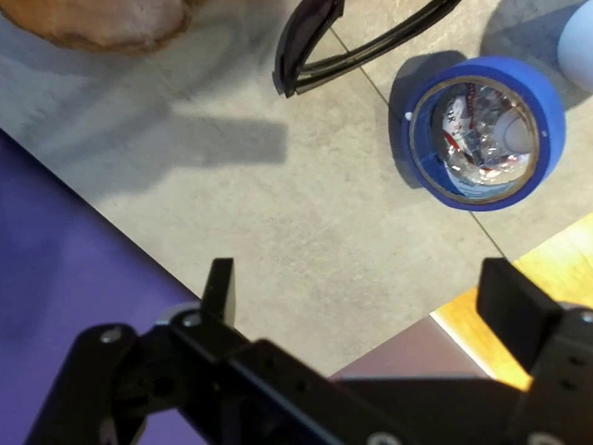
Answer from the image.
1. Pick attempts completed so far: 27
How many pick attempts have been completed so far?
27 pick attempts have been completed so far.
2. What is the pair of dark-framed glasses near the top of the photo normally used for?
Wearing over the eyes
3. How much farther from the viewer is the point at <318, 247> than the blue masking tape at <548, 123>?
12.2 cm
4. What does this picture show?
It shows a gripper's view of a pale grey surface holding a roll of blue tape, dark glasses and a few partly visible objects.
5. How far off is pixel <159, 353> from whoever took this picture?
10.9 cm
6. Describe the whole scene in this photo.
A black gripper reaches in from the bottom edge over a pale grey tiled surface. On the surface are a roll of blue tape with a crinkly clear wrapper inside it, part of a pair of dark glasses, and a brown object cut off at the top. A purple area fills the left side, and a bright yellow wood-like patch is visible at the right.
